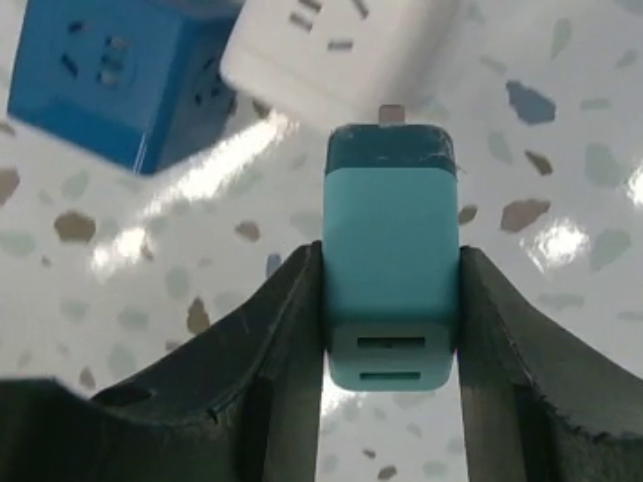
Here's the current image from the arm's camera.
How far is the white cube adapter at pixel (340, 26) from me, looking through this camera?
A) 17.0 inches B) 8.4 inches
B
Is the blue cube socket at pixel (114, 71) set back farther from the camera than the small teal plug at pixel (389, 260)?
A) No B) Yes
B
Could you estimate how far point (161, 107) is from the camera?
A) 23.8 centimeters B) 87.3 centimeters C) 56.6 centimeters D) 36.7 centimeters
A
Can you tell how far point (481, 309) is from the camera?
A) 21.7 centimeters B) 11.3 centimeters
B
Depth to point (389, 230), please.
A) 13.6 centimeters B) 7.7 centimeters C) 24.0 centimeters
A
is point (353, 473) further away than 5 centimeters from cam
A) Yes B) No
A
